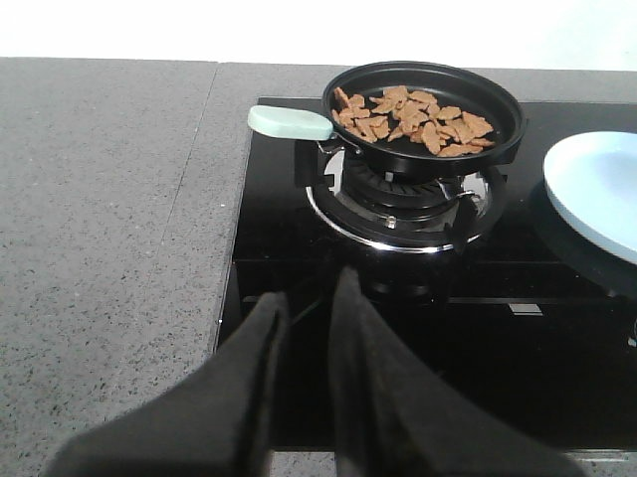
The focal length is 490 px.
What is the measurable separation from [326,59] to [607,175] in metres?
0.374

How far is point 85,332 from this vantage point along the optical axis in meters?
0.339

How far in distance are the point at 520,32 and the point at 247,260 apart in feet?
1.633

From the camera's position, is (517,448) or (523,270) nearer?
(517,448)

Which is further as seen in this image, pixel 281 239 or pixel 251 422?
pixel 281 239

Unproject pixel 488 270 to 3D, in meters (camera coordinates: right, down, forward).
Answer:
(0.133, 0.043, 0.385)

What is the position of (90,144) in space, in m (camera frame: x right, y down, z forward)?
(-0.237, -0.075, 0.508)

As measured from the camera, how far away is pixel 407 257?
1.283 feet

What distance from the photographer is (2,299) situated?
35.8cm

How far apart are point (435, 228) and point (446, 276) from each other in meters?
0.044

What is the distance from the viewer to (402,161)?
1.153 ft

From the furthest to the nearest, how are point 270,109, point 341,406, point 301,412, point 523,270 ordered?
point 523,270, point 270,109, point 301,412, point 341,406

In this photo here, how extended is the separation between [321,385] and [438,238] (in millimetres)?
154

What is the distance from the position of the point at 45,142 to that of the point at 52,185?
7.9 centimetres

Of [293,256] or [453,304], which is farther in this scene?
[293,256]

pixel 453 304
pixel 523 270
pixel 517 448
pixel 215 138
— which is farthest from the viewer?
pixel 215 138

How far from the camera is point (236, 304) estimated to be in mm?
355

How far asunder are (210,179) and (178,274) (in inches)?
4.77

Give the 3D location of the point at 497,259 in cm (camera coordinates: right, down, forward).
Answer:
(14.3, 3.5, 39.4)

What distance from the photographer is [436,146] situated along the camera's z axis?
0.390 meters

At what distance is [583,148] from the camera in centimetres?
48.7

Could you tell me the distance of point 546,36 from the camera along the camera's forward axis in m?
0.652

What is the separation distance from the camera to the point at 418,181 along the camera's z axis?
1.315ft
